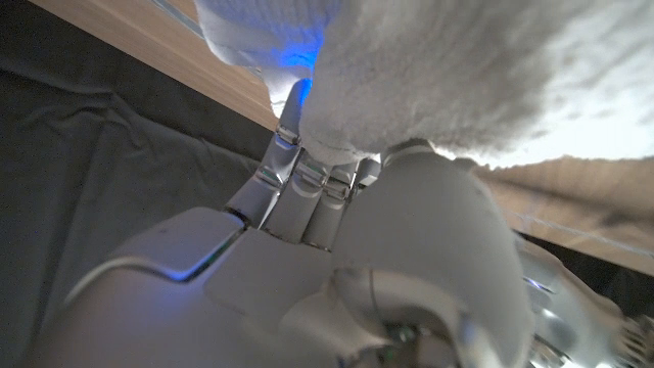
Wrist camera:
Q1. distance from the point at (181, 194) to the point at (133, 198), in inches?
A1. ~2.5 in.

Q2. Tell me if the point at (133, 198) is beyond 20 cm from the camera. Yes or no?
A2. Yes.

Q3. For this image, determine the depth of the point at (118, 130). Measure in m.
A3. ~0.327 m.

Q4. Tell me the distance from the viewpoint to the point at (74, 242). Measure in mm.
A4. ~325 mm.

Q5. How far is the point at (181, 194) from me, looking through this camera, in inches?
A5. ~15.8 in.

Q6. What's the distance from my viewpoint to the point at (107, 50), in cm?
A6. ~30.3 cm.

